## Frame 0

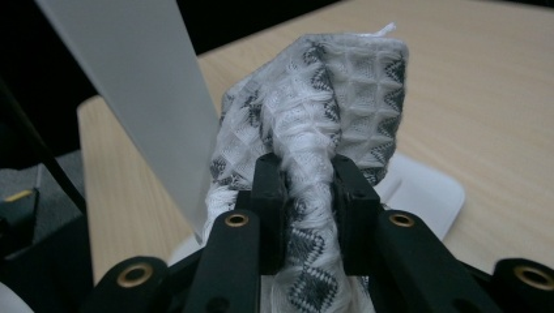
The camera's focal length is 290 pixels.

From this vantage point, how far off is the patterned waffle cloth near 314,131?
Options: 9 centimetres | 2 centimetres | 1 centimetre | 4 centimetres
9 centimetres
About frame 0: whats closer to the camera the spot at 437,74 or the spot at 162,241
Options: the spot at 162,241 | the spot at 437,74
the spot at 162,241
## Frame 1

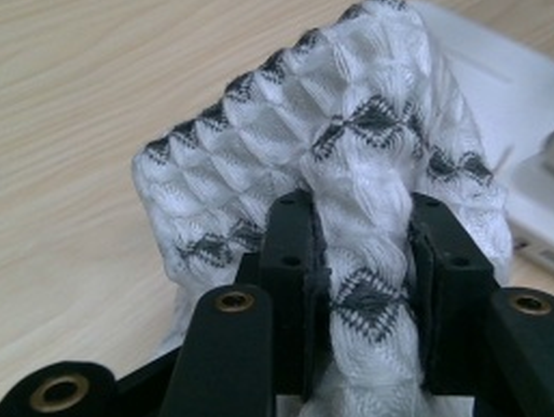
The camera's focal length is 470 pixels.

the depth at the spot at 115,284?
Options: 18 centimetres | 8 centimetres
18 centimetres
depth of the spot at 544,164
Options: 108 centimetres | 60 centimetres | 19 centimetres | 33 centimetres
19 centimetres
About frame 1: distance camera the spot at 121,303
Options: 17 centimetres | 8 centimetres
17 centimetres
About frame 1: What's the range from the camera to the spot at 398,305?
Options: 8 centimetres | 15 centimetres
8 centimetres
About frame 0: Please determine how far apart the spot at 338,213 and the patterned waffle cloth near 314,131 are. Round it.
3 centimetres.
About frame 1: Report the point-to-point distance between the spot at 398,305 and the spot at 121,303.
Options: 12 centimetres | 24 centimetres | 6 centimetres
12 centimetres
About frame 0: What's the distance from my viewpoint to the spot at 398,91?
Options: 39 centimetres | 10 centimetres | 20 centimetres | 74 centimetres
10 centimetres
